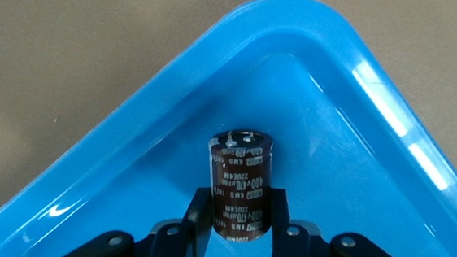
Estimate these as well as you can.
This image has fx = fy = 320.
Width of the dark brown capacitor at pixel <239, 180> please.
roughly 2.8 centimeters
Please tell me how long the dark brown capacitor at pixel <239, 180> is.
About 5.3 centimeters.
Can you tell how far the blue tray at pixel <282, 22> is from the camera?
It's roughly 12.3 centimeters from the lens.
